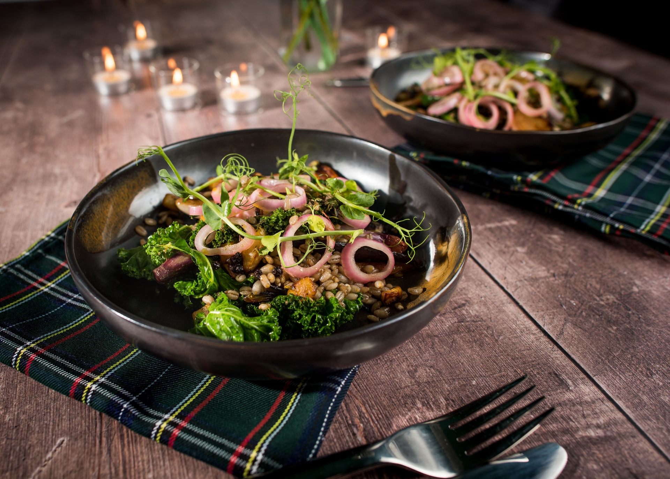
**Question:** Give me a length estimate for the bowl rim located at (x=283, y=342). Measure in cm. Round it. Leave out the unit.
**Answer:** 19

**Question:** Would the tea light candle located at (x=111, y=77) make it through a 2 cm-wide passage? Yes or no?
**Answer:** no

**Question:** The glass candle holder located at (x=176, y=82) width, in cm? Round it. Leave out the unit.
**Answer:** 5

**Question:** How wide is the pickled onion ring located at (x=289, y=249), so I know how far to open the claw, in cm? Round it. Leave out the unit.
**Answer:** 3

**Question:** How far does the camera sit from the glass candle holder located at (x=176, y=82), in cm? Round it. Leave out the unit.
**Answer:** 65

